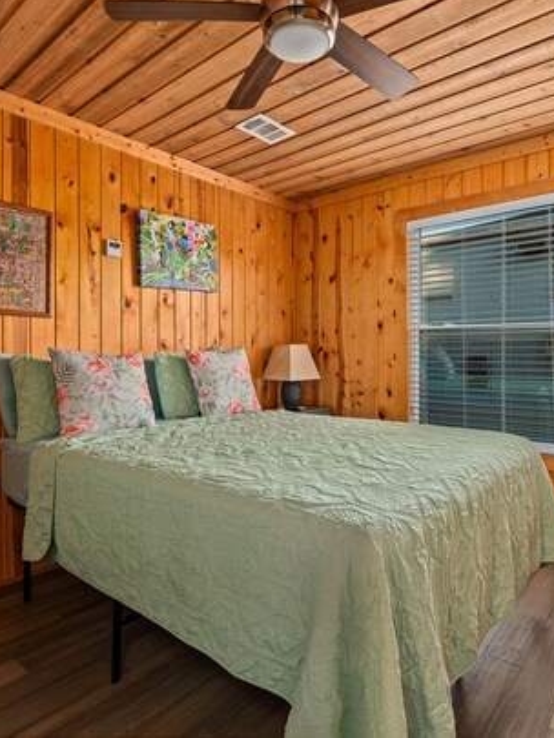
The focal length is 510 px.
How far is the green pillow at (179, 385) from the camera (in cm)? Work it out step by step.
Opposite edges: (169, 352), (178, 419)
Real span ≈ 39.5 cm
Apparent span = √((178 − 169)² + (419 − 352)²) = 68 px
Distance = focal length × real span / apparent span = 510 × 39.5 / 68 = 296.2 cm
